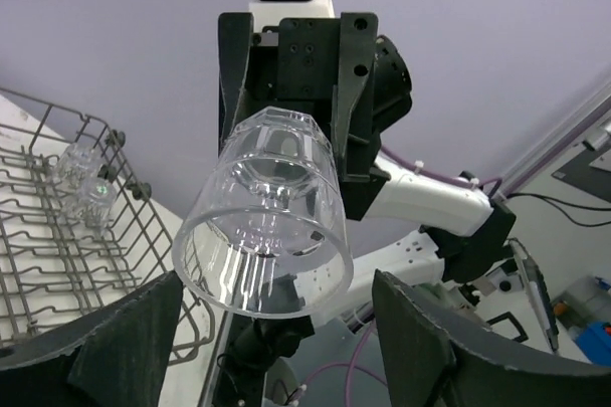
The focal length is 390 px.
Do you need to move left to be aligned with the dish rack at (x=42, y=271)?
Yes
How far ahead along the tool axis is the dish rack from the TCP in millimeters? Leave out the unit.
198
